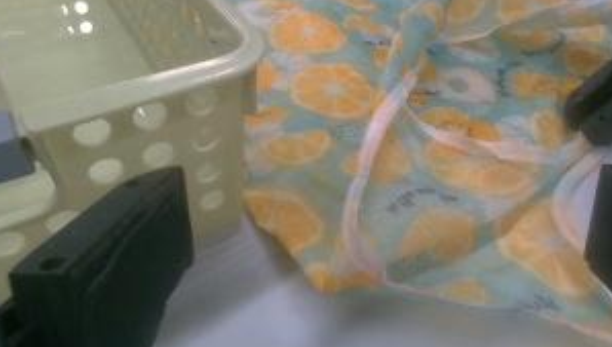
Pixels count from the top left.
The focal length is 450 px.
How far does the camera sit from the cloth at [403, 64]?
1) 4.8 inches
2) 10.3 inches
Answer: 2) 10.3 inches
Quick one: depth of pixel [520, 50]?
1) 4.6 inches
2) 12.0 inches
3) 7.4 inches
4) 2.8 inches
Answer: 2) 12.0 inches
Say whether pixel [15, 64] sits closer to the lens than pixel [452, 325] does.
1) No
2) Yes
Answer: 1) No
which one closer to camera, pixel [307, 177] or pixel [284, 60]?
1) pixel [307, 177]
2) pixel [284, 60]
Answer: 1) pixel [307, 177]
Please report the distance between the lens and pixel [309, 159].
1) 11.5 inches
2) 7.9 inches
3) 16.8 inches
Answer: 2) 7.9 inches
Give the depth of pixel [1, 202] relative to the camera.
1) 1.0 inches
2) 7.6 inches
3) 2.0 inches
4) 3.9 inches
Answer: 2) 7.6 inches
